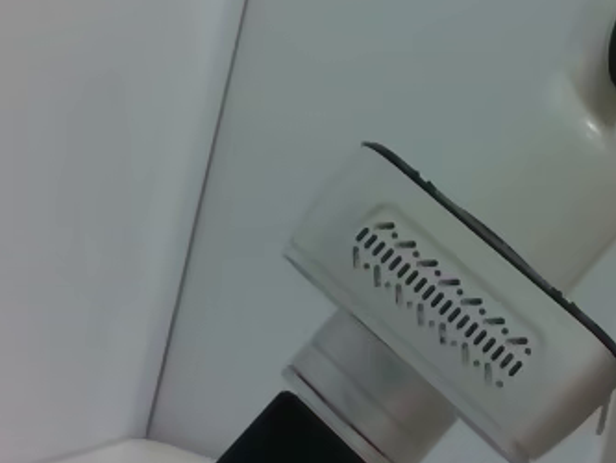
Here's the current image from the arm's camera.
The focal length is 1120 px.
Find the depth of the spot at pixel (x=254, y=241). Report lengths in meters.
1.023 meters
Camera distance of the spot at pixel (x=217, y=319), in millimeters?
1036 millimeters
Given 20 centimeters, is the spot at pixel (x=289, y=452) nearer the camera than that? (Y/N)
N
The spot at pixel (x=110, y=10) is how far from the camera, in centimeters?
81.5 centimeters
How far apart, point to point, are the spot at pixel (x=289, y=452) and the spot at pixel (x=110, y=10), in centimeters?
48.5 centimeters
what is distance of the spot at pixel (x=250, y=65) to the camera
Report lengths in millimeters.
1020 millimeters
